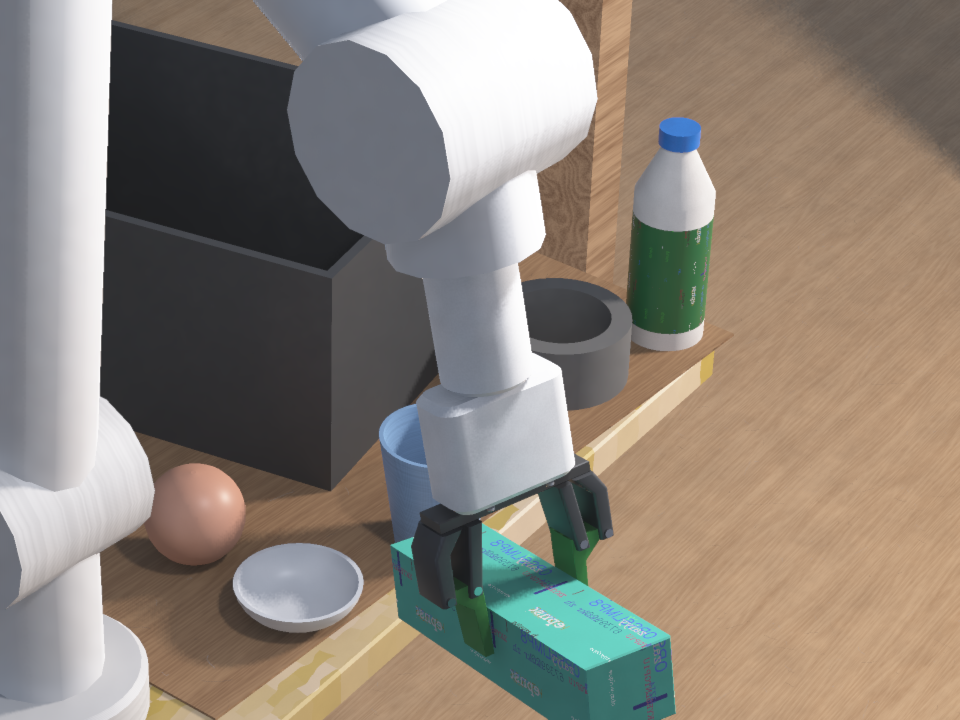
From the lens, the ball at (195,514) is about 176 centimetres away.
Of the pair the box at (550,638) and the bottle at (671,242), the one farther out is the bottle.
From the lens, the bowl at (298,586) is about 178 centimetres away.
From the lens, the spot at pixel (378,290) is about 187 centimetres away.
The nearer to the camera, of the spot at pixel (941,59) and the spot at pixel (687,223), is the spot at pixel (687,223).
